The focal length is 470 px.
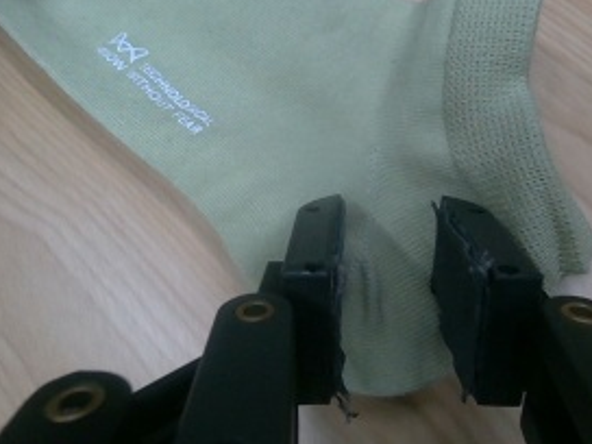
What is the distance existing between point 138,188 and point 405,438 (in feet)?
0.297

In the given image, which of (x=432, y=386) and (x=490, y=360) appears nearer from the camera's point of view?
(x=490, y=360)

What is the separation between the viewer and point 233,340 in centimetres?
6.4

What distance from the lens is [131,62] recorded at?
11.9cm

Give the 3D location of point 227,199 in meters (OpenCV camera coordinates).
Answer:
(-0.014, -0.005, 0.102)

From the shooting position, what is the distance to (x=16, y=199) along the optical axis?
13.4 centimetres

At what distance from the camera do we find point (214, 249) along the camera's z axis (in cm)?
11.7

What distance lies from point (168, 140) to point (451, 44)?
0.210 feet

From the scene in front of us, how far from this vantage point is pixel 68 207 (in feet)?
0.429

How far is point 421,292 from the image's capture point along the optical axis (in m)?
0.092

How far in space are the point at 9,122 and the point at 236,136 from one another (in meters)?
0.075

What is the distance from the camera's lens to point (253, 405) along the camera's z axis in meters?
0.054

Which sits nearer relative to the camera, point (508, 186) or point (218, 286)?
point (508, 186)

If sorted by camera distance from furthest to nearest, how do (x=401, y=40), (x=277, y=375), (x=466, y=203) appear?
1. (x=401, y=40)
2. (x=466, y=203)
3. (x=277, y=375)

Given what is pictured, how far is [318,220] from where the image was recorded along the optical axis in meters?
0.087

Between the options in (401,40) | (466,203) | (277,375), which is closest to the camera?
(277,375)

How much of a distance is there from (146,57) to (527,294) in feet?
0.333

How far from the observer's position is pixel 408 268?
0.305ft

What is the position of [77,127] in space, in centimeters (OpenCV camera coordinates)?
(-6.0, -2.6, 13.7)

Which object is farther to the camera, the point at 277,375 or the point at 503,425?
the point at 503,425

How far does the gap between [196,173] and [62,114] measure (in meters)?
0.059

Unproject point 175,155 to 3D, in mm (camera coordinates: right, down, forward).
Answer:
(-26, -15, 107)
